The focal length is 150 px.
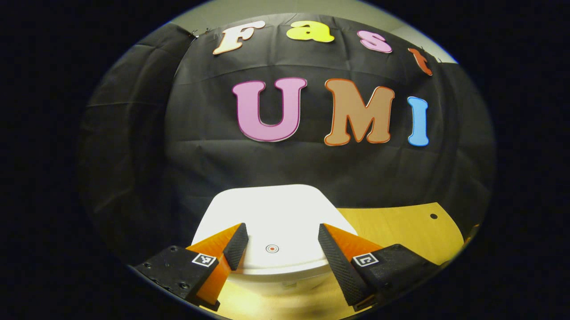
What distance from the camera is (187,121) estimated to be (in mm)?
562

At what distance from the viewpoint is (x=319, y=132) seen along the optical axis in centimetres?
53.8

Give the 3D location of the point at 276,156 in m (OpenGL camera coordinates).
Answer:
(-0.037, 0.023, -0.596)

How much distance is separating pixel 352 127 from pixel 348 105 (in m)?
0.10

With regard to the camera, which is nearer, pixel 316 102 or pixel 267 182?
pixel 316 102

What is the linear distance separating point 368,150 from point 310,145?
26.0cm

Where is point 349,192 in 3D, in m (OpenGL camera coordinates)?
(0.313, -0.172, -0.616)

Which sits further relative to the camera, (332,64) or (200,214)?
(200,214)

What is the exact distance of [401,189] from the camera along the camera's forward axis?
1.783 feet

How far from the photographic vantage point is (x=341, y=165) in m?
0.58

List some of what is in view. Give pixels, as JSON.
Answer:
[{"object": "bin lid", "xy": [276, 214]}]

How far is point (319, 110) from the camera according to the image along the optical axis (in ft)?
1.66

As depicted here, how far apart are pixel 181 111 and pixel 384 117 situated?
0.97 meters

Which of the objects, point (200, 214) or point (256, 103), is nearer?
point (256, 103)

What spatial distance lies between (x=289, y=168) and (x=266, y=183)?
5.37 inches

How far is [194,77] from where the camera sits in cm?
49.7

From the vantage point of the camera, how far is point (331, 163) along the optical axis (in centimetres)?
57.9

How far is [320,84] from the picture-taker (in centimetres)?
46.7
